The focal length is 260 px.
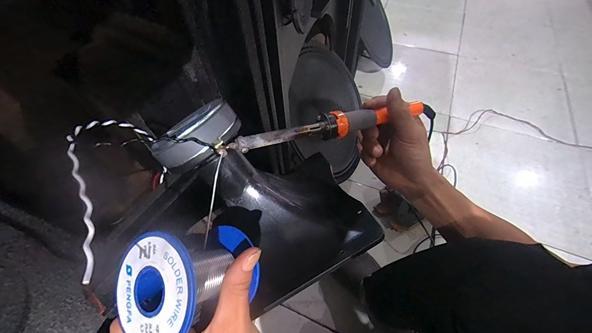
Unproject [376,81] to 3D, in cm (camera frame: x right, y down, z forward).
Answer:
(32.1, -34.0, 103.4)

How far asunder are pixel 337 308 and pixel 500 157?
2.305ft

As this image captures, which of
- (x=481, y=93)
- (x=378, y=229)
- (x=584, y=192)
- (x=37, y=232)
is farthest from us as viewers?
(x=481, y=93)

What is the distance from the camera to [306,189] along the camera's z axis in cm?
28.8

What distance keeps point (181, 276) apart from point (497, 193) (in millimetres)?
906

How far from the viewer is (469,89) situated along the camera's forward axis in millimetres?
1009

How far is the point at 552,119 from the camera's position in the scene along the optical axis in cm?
90.7

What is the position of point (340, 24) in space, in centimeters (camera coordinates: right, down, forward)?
(11.2, -35.6, 64.4)

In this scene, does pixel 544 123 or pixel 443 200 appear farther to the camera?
pixel 544 123

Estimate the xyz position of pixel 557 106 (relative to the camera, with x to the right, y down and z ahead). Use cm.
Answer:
(101.6, -23.4, 100.0)

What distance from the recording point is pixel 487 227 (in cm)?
32.5

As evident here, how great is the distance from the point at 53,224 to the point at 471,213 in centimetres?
41.2

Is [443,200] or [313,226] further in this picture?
[443,200]

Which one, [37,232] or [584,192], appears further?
[584,192]

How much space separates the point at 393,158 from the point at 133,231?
0.27 metres

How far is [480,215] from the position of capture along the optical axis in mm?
329

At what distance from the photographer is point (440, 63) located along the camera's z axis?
3.575 ft

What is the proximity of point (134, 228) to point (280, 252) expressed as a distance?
13.2 cm

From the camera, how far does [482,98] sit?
99.2cm

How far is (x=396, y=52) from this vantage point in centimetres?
111.7

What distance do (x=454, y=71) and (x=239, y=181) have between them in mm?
1157

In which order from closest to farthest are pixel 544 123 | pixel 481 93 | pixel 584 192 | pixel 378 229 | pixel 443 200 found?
1. pixel 378 229
2. pixel 443 200
3. pixel 584 192
4. pixel 544 123
5. pixel 481 93

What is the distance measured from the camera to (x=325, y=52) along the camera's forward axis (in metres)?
0.70
